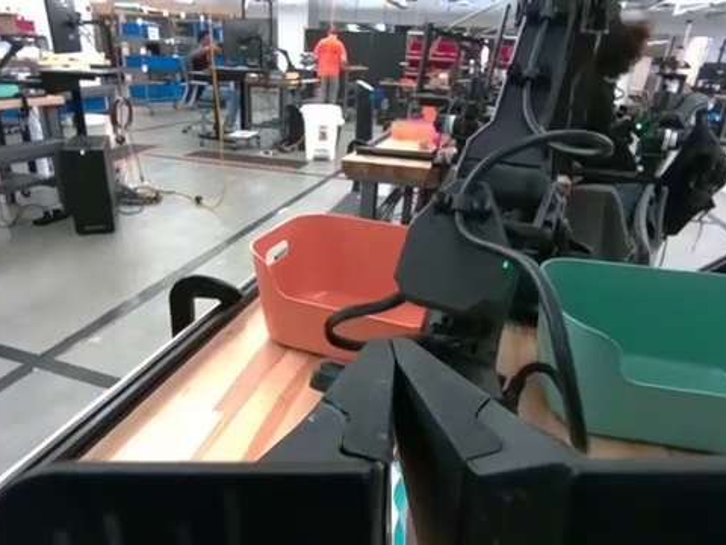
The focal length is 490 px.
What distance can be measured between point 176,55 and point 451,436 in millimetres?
6266

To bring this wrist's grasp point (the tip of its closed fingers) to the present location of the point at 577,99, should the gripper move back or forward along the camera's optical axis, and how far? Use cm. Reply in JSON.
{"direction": "forward", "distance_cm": 30.9}

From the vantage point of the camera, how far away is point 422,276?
28.9 cm

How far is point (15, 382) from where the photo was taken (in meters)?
1.840

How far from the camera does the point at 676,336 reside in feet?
1.939

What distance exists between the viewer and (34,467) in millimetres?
381

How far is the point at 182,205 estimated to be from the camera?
13.322 feet

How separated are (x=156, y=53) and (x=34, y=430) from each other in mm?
4989

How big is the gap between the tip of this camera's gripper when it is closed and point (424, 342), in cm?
22.9

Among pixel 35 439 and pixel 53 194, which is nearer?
pixel 35 439

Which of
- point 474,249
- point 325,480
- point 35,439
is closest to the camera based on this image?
point 325,480

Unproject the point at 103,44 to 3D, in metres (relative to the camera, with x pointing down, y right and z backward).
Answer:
(-2.181, -2.487, -4.594)

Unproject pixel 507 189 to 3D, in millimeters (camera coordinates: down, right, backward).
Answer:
(-59, 103, -353)

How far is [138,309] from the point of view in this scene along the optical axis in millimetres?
2433

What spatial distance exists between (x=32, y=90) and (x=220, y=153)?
7.270ft

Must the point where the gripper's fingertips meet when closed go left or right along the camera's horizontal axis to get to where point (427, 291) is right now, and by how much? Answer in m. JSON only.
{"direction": "right", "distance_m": 0.030}

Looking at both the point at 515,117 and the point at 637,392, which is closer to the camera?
the point at 515,117

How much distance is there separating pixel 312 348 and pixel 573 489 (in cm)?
54.9

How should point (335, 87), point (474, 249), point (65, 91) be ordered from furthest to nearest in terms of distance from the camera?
point (335, 87) > point (65, 91) > point (474, 249)

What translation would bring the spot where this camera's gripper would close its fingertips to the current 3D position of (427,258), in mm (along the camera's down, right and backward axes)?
(-28, 31, -182)

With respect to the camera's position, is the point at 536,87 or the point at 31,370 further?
the point at 31,370

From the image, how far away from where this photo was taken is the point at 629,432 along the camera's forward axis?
1.522ft

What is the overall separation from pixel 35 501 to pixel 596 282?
24.52 inches

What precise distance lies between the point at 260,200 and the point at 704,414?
13.487ft

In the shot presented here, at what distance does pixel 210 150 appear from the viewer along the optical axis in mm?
5714

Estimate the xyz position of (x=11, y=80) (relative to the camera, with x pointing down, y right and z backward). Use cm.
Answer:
(-138.8, -255.0, -344.7)

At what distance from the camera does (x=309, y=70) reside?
5454mm
